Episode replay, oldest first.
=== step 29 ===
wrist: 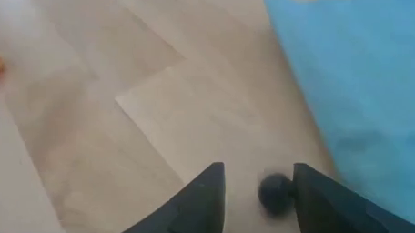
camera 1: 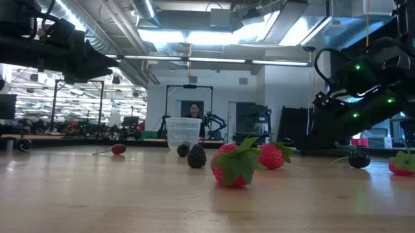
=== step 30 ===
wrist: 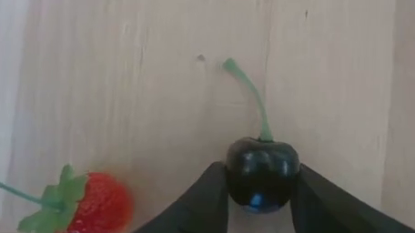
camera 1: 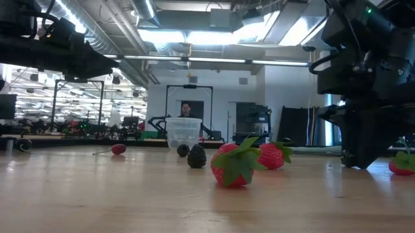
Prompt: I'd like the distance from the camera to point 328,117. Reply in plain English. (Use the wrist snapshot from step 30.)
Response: Point 328,117 sits 10 cm from the camera.

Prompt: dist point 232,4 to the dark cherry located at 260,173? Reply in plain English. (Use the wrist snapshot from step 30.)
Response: Taking depth into account, point 232,4 and the dark cherry located at 260,173 are 6 cm apart.

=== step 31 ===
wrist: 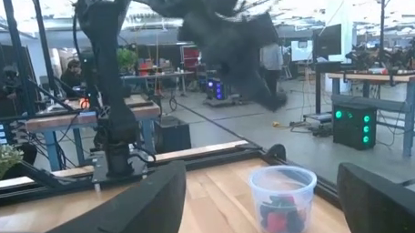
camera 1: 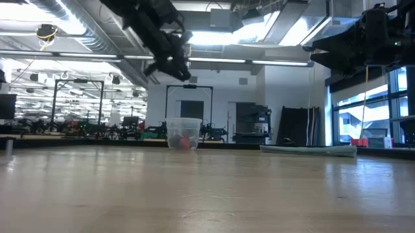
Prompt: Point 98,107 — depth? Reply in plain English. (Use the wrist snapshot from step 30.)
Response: Point 98,107 has a depth from the camera of 11 cm.

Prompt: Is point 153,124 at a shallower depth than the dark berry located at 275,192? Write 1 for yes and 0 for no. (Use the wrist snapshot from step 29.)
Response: 0

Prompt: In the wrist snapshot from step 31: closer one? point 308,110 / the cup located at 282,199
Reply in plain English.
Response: Comparing how far point 308,110 and the cup located at 282,199 are from the camera, the nearer is the cup located at 282,199.

